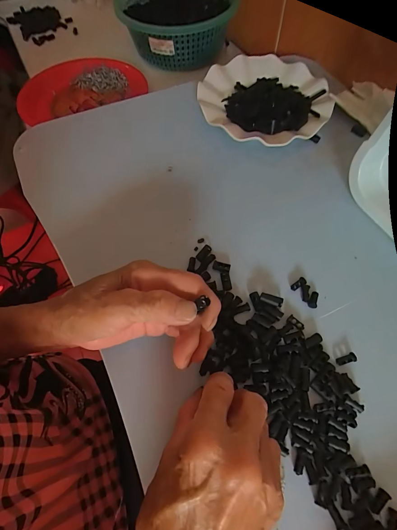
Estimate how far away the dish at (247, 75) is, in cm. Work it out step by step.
Endpoints: (197, 87), (333, 110)
Real size: about 19.3 cm
Apparent size = sqrt((333 - 197)^2 + (110 - 87)^2) = 138 px
Focal length: about 280 px
Distance from the camera = focal length * real size / apparent size = 280 * 19.3 / 138 = 39.2 cm
